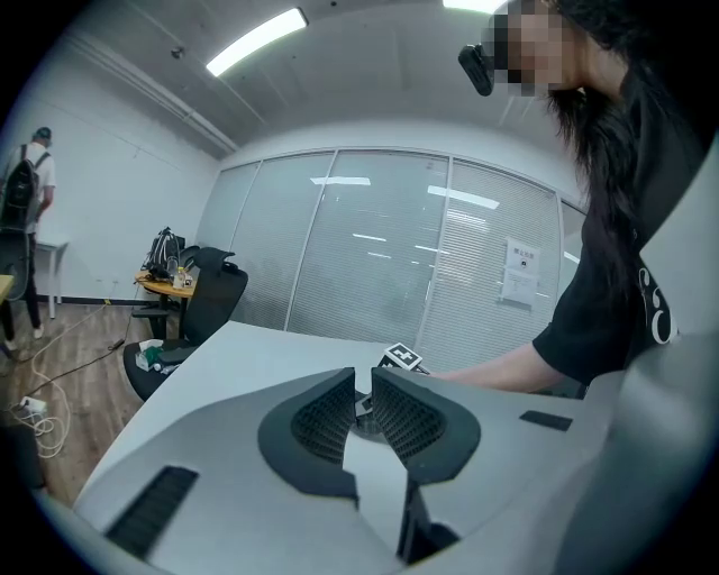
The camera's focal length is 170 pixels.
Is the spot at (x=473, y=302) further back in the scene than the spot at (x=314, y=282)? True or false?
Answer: false
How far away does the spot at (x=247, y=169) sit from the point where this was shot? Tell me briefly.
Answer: Somewhere near 6 feet.
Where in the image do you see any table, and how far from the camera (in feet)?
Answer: (x=260, y=343), 2 feet
